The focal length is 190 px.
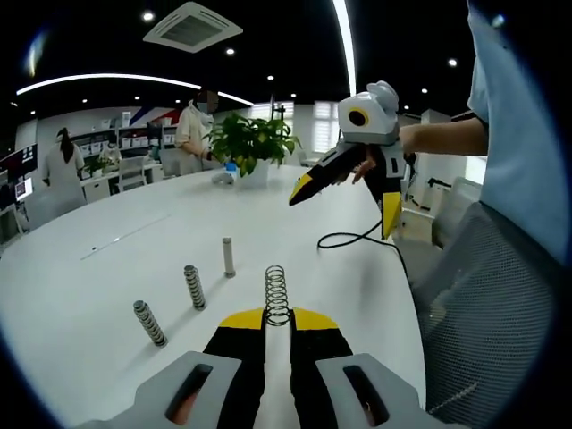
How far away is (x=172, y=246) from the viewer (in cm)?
31.7

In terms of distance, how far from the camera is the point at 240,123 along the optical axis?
2.145ft

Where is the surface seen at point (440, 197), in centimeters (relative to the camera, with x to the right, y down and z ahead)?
(279.1, -42.5, 243.3)

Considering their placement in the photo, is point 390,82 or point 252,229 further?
point 390,82

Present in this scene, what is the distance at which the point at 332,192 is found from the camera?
80.4 centimetres

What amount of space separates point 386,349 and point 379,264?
0.18m

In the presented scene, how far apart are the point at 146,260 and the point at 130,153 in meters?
5.58

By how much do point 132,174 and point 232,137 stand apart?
2.59 m

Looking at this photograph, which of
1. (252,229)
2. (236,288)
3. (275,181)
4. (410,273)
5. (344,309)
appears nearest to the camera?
(344,309)

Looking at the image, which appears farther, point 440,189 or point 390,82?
point 390,82

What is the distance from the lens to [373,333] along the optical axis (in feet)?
0.54

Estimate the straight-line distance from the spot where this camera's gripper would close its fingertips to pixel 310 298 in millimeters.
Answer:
119

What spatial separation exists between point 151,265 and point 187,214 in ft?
0.82

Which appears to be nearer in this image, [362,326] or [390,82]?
[362,326]

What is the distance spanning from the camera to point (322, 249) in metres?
0.34

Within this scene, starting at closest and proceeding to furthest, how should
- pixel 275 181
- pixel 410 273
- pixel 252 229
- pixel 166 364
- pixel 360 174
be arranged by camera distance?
pixel 166 364 < pixel 360 174 < pixel 252 229 < pixel 410 273 < pixel 275 181

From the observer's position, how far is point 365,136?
0.693 feet

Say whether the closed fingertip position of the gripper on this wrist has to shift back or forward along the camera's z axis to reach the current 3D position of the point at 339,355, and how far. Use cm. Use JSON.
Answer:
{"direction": "back", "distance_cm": 5.8}

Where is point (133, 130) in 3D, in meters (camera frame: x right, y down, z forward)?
(-4.189, -2.588, 3.664)

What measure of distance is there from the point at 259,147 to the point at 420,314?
0.71 meters

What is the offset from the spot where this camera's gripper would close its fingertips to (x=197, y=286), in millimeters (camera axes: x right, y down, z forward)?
(-95, 11, 67)

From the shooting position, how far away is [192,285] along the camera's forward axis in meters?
0.18

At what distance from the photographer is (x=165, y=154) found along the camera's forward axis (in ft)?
6.53

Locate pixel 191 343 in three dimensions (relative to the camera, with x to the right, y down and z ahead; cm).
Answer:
(-9.0, 12.2, 14.6)

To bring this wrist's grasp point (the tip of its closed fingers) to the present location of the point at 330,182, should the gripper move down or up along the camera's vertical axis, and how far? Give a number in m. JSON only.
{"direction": "up", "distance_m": 0.116}

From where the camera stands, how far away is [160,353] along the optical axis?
124 millimetres

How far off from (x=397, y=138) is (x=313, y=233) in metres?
0.26
